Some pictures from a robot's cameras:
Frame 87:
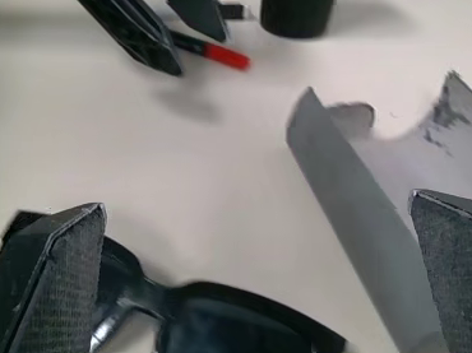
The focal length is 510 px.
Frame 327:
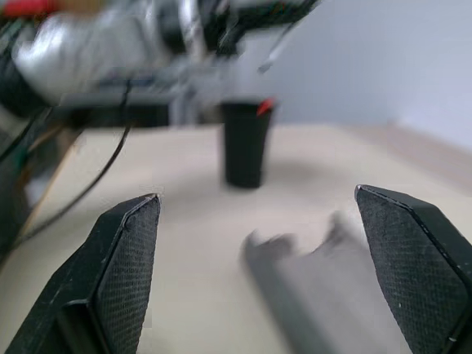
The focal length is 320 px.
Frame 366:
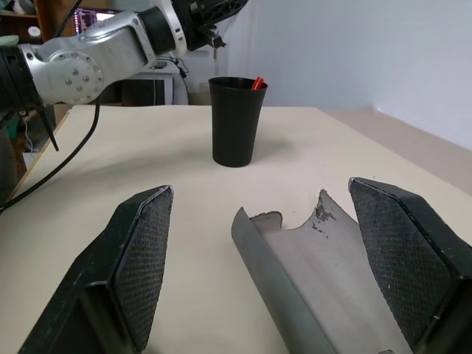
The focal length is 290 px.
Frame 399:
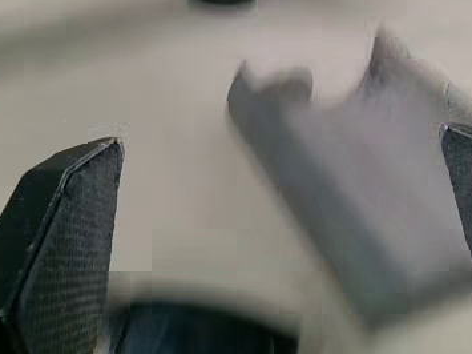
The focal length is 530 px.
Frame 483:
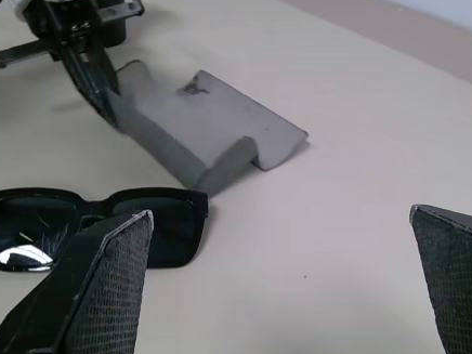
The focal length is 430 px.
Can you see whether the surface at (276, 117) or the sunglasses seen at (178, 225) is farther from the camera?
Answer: The surface at (276, 117).
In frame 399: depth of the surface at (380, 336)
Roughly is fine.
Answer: Approximately 0.20 m.
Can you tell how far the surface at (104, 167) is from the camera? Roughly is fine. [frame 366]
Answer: Approximately 0.38 m.
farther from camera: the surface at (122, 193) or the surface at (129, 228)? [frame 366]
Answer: The surface at (122, 193).
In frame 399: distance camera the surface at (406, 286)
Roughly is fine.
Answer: Approximately 0.19 m.
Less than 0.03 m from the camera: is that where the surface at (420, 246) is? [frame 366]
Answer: No.
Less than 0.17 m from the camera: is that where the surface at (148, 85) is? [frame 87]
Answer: No.
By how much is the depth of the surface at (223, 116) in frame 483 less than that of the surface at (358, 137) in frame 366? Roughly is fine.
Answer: 0.19 m.
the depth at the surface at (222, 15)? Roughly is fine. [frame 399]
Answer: Approximately 0.42 m.
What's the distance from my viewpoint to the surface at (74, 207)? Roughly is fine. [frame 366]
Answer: Approximately 0.30 m.
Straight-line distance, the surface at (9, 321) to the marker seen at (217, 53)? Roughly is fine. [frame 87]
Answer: Approximately 0.33 m.
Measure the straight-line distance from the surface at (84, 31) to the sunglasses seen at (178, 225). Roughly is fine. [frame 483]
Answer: Approximately 0.17 m.
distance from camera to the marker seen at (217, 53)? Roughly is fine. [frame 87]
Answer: Approximately 0.37 m.
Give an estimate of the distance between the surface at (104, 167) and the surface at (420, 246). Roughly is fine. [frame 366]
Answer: Approximately 0.38 m.
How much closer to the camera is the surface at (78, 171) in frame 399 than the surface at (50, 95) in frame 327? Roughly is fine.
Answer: 0.22 m.
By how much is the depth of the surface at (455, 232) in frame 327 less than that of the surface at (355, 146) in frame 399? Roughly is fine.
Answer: 0.22 m.
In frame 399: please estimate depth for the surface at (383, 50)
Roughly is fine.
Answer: Approximately 0.30 m.
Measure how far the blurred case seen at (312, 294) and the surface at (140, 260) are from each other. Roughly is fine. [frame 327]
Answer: Approximately 0.23 m.
